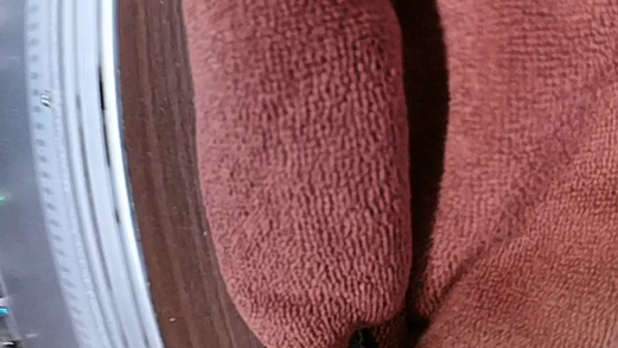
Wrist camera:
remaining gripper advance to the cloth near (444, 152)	0.007 metres
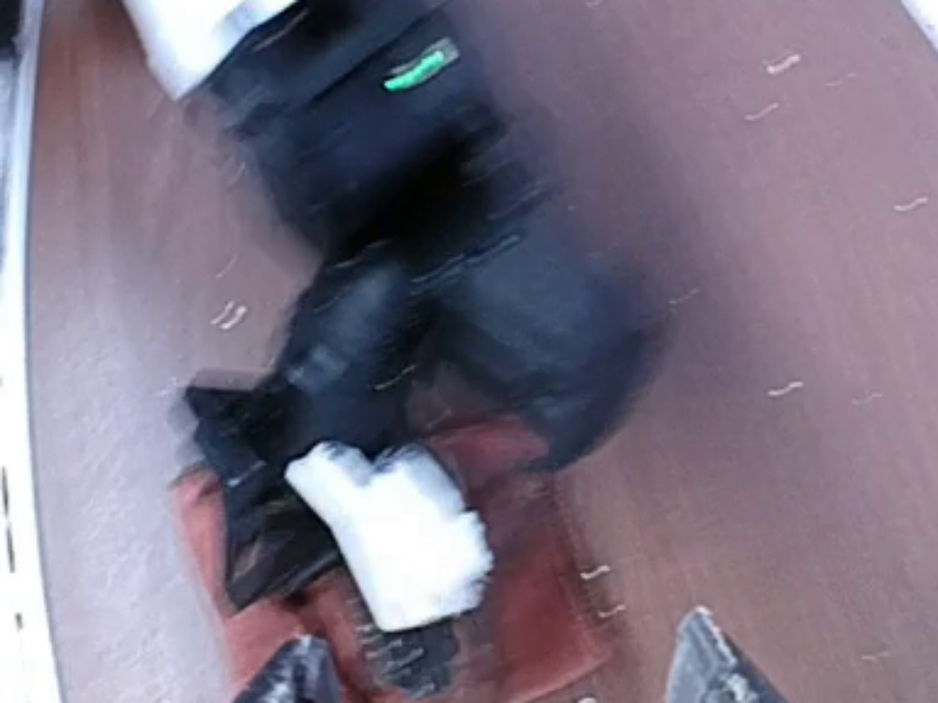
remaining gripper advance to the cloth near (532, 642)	0.190 metres
